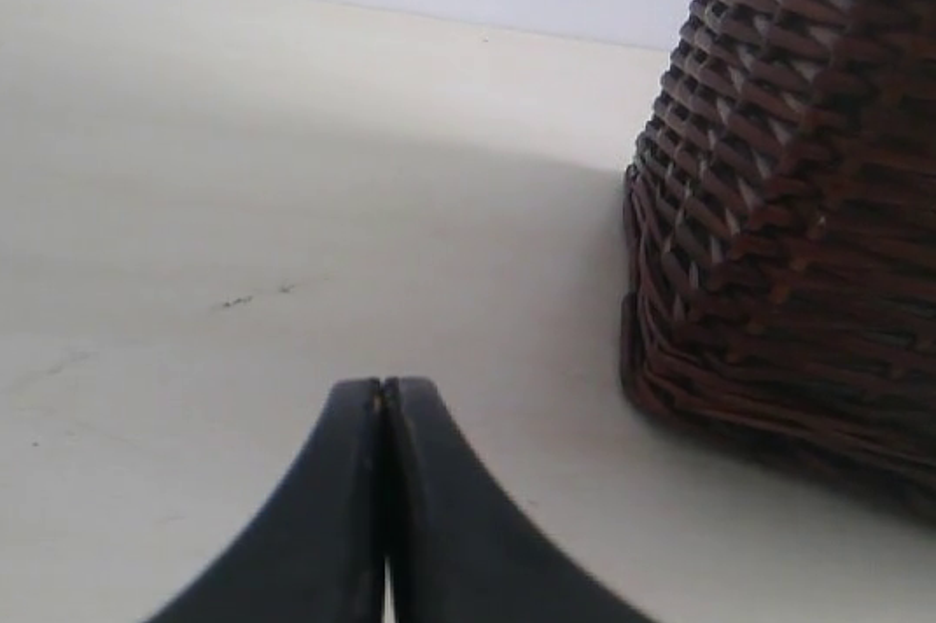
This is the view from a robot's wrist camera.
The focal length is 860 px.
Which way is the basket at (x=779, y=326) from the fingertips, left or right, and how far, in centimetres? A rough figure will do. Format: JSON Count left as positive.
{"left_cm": -16}

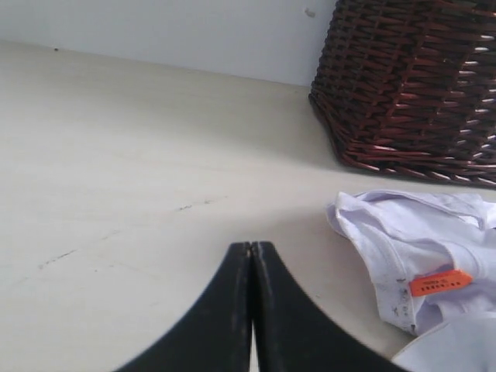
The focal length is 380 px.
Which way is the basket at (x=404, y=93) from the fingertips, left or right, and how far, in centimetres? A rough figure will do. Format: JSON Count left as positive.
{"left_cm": -17}

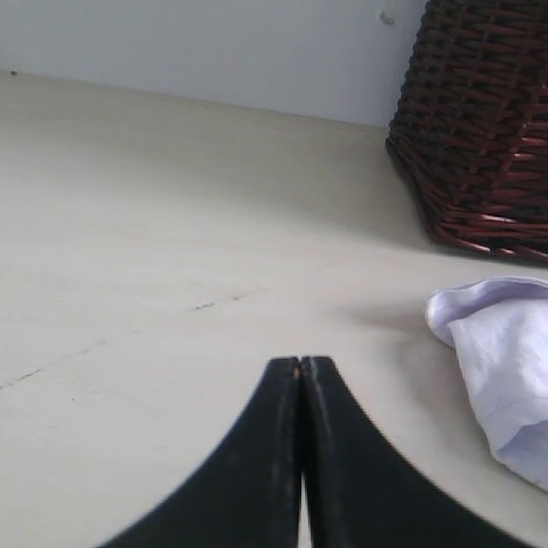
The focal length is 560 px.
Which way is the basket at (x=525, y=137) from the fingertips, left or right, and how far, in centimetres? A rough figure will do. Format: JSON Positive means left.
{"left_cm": -17}

